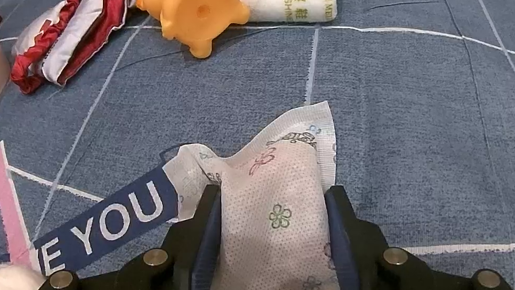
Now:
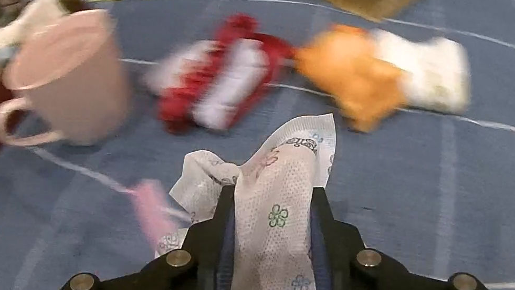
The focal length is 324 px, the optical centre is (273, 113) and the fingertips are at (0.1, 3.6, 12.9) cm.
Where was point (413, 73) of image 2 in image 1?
out of view
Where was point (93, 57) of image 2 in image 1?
out of view
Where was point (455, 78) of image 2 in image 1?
out of view
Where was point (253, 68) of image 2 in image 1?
[94, 13]
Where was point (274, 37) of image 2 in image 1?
out of view
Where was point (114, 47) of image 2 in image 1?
out of view
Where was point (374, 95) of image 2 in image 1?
[198, 10]
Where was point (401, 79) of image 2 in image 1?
out of view
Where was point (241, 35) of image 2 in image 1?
out of view
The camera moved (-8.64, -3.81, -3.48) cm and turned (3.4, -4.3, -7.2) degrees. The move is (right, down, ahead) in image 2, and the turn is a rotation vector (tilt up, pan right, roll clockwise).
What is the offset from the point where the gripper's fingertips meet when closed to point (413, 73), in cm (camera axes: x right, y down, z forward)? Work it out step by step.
Match in image 1: out of view, so can't triangulate
Estimated depth ≈ 22.1 cm
Right of the camera ≈ 10.3 cm
Down from the camera ≈ -2.9 cm
Offset = (right, down, depth) − fingertips = (10.3, -2.9, 22.1) − (0.1, 3.6, 12.9) = (10.2, -6.5, 9.2) cm
Is that point where the fingertips would close? no
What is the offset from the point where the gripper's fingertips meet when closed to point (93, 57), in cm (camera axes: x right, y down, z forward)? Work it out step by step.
Match in image 1: out of view, so can't triangulate
Estimated depth ≈ 19.6 cm
Right of the camera ≈ -12.4 cm
Down from the camera ≈ -3.9 cm
Offset = (right, down, depth) − fingertips = (-12.4, -3.9, 19.6) − (0.1, 3.6, 12.9) = (-12.5, -7.5, 6.7) cm
Is that point where the fingertips would close? no
